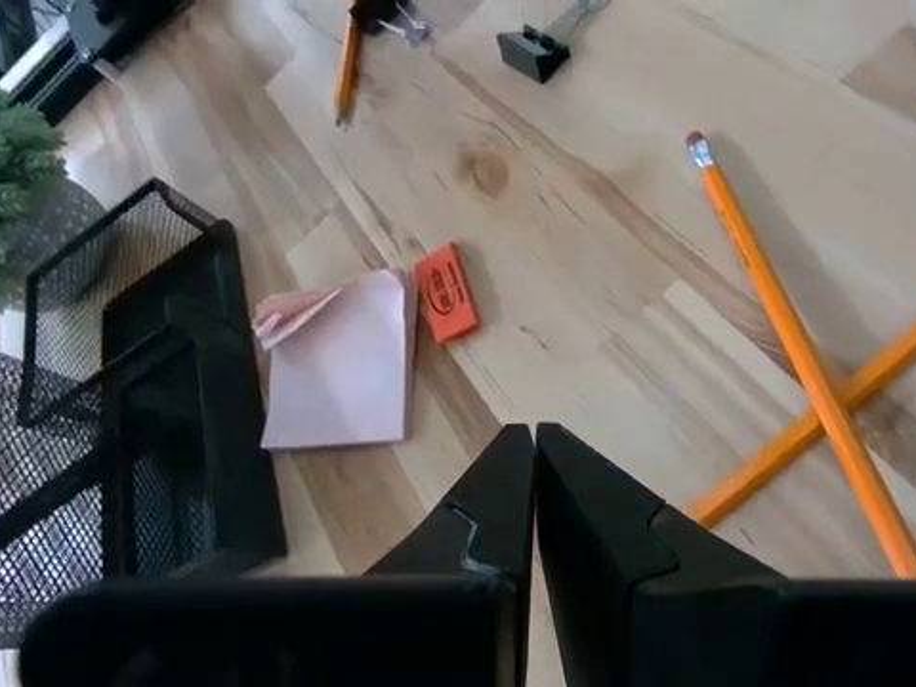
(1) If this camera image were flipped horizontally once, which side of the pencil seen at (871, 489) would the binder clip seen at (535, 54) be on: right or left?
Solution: right
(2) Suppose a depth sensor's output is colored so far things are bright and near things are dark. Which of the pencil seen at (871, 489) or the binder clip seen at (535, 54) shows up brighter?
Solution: the binder clip
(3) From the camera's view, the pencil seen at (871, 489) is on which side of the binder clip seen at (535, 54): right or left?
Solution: right
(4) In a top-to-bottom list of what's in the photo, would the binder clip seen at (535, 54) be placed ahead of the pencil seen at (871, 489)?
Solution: yes
